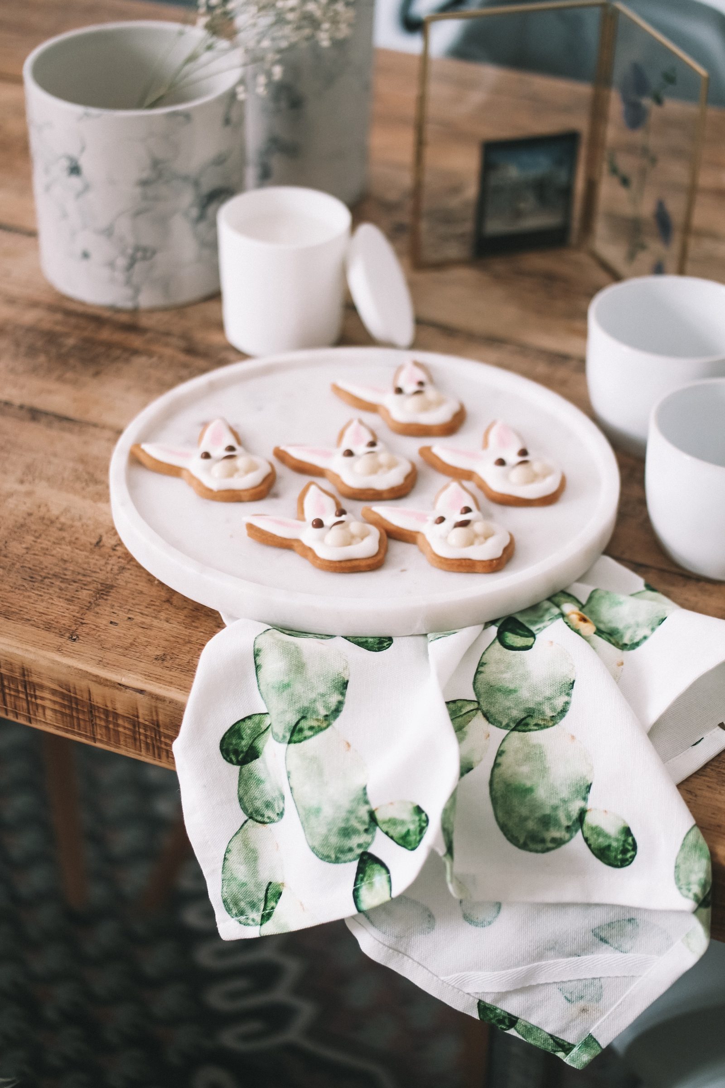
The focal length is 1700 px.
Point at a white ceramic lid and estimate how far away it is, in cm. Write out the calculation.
Location: (379, 287)
Edges: (361, 223), (398, 346)
Span in the image = sqrt((398 - 361)^2 + (346 - 223)^2) = 128 px
True span: about 8.9 cm
Distance = focal length * true span / span in the image = 1700 * 8.9 / 128 = 118.2 cm
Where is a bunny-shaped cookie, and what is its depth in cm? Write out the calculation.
Location: (449, 532)
Edges: (365, 506), (512, 552)
Span in the image = sqrt((512 - 365)^2 + (552 - 506)^2) = 154 px
True span: about 9.0 cm
Distance = focal length * true span / span in the image = 1700 * 9.0 / 154 = 99.4 cm
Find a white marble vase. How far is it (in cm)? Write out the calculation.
Location: (132, 163)
Edges: (123, 24), (138, 307)
Span in the image = sqrt((138 - 123)^2 + (307 - 24)^2) = 283 px
True span: about 20.0 cm
Distance = focal length * true span / span in the image = 1700 * 20.0 / 283 = 120.1 cm
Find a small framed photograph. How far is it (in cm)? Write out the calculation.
Location: (525, 194)
Edges: (497, 253), (555, 133)
Span in the image = sqrt((555 - 497)^2 + (253 - 133)^2) = 133 px
True span: about 10.1 cm
Distance = focal length * true span / span in the image = 1700 * 10.1 / 133 = 129.1 cm
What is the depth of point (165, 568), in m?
0.994
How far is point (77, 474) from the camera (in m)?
1.086
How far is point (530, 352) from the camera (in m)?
1.210
